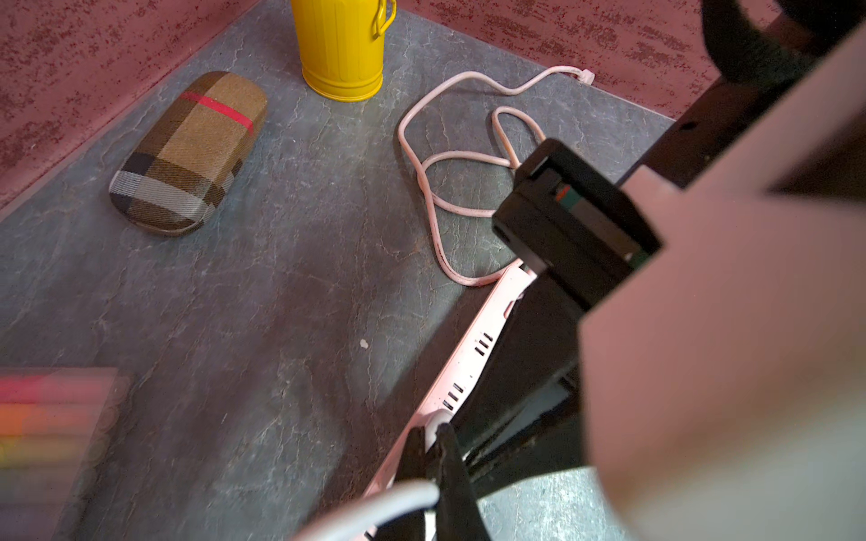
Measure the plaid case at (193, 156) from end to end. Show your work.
Actual size ≈ 15.5 cm
Endpoints: (139, 225), (252, 82)
Size in pixels = √((252 − 139)² + (225 − 82)²) = 182 px
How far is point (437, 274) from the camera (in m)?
0.274
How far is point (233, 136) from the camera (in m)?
0.260
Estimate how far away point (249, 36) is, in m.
0.361
